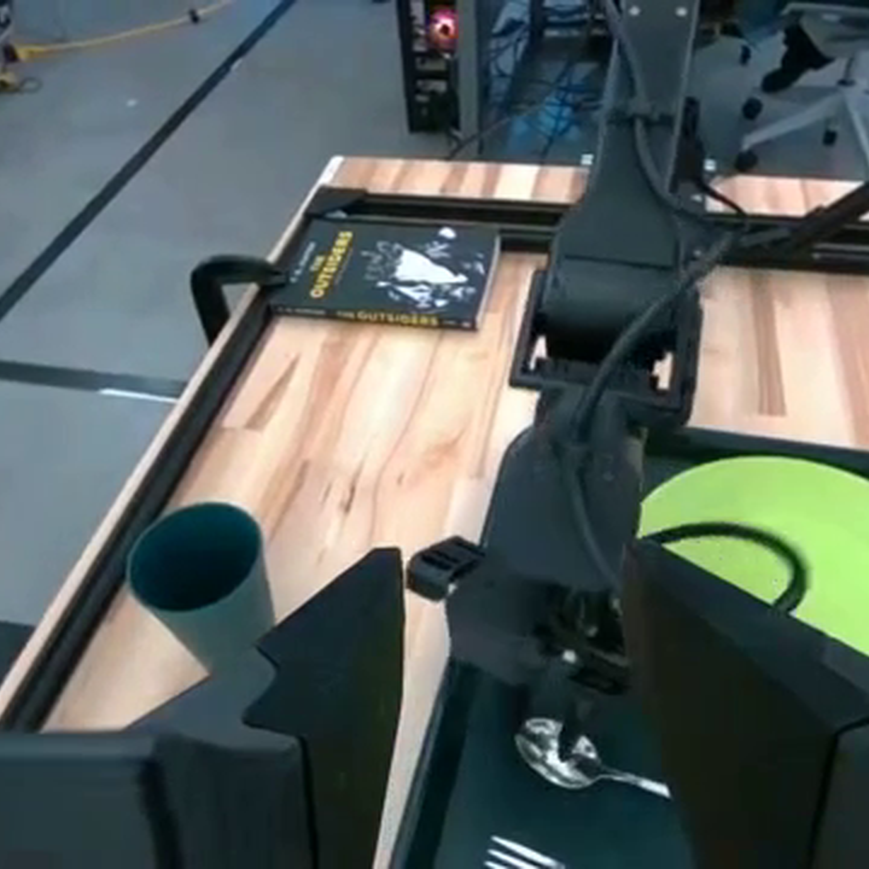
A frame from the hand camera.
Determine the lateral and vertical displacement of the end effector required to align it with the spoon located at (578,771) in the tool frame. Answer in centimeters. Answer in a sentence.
The sideways and vertical offset from the gripper's axis to the spoon located at (578,771) is 7.2 cm to the right and 28.7 cm down.

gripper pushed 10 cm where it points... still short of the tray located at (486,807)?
yes

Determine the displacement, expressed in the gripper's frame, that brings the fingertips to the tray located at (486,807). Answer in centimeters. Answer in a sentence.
Using the gripper's own axes, the move from the fingertips to the tray located at (486,807) is 1.8 cm to the right, 30.1 cm down and 25.9 cm forward.

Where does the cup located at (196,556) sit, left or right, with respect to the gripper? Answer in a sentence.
To line up with the cup located at (196,556), the gripper must shift left.

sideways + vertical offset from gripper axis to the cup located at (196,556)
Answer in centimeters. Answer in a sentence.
In the gripper frame, pointing the fingers straight at the cup located at (196,556) calls for a shift of 16.8 cm to the left and 18.8 cm down.

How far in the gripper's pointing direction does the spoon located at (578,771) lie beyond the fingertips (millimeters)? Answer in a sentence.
The forward offset of the spoon located at (578,771) from the gripper's fingertips along the tool axis is 273 mm.

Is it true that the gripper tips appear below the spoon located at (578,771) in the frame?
No.

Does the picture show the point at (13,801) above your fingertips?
No.

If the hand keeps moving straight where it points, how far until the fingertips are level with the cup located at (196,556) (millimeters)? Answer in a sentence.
Along the gripper's pointing direction, the cup located at (196,556) lies ahead of the fingertips by 356 mm.

